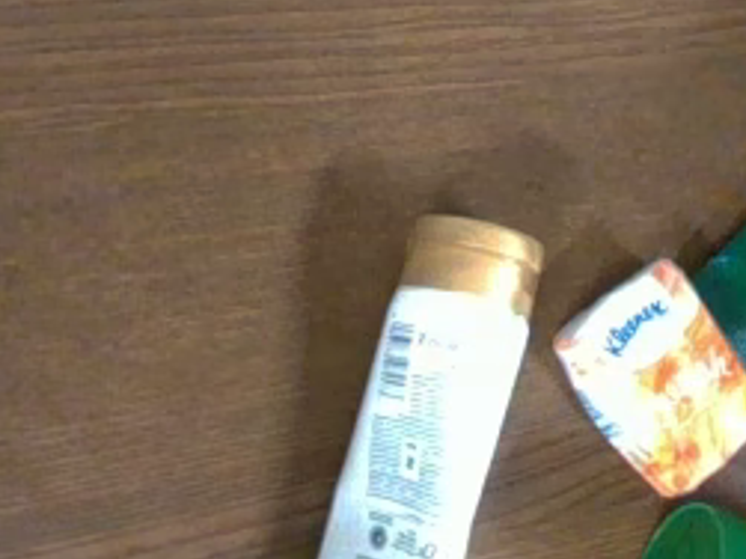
Input: Scanning the photo from right to left, which object comes up first: the tan cap at (471, 257) or the orange packet at (655, 367)?
Output: the orange packet
Input: Which appears later when sweeping across the photo from right to left, the tan cap at (471, 257) or the orange packet at (655, 367)?
Output: the tan cap
